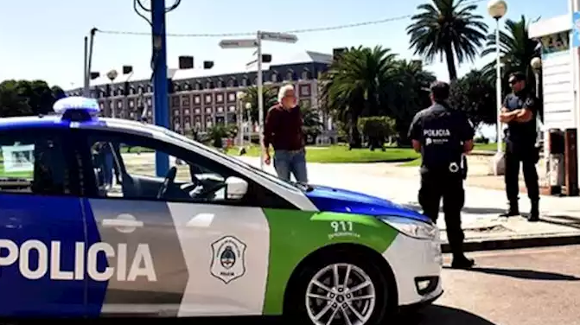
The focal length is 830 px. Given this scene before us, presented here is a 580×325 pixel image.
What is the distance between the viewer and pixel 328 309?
5.34m

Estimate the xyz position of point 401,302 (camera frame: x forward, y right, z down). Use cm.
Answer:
(550, 74, 93)

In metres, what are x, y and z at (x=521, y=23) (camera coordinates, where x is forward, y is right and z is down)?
(62.48, 17.35, -10.39)

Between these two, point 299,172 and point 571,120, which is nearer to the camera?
point 299,172

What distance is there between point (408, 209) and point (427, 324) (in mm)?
897

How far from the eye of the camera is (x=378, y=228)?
5394 millimetres

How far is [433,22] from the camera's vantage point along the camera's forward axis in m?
66.5

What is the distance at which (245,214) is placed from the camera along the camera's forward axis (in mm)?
5200

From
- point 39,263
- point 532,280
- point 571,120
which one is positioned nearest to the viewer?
point 39,263

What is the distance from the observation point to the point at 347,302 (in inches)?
211

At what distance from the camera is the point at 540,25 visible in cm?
1754

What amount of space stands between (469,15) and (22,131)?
64330 millimetres

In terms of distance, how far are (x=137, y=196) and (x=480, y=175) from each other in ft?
61.3

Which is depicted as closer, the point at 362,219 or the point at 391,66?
the point at 362,219

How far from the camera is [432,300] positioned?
18.5ft

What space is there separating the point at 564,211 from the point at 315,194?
8.15 metres

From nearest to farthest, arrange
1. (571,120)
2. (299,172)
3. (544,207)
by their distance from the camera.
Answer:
(299,172), (544,207), (571,120)

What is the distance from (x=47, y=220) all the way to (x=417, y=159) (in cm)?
3622

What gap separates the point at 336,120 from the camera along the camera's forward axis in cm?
7687

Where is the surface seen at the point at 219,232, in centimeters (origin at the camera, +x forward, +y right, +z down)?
(512, -44, 43)

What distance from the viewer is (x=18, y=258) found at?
4944 millimetres

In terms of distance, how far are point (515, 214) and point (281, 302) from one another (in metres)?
7.45

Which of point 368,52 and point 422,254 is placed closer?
point 422,254
